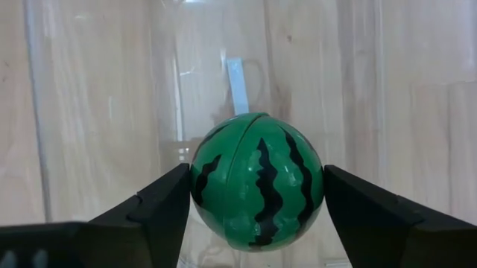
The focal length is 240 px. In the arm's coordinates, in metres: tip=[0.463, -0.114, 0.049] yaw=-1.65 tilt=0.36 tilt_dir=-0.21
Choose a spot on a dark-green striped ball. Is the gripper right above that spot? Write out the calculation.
Dark-green striped ball: pixel (256, 189)
Where the gripper would land: (262, 178)
Gap right in the picture ≈ -0.005 m
Gap up in the picture ≈ 0.000 m
Picture right, in the arm's axes = (cos(yaw), sin(yaw)) = (cos(-1.65), sin(-1.65)) = (-0.079, -0.997)
Picture up, in the arm's axes = (-sin(yaw), cos(yaw)) = (0.997, -0.079)
Move = gap right · picture right + gap up · picture up = -0.005 · (-0.079, -0.997) + 0.000 · (0.997, -0.079) = (0.000, 0.005) m
New position = tip + move = (0.463, -0.114) + (0.000, 0.005) = (0.463, -0.109) m
Distance to move = √(0.000² + 0.005²) = 0.005 m
Lined up (within 0.02 m)? 0.005 < 0.02, so yes
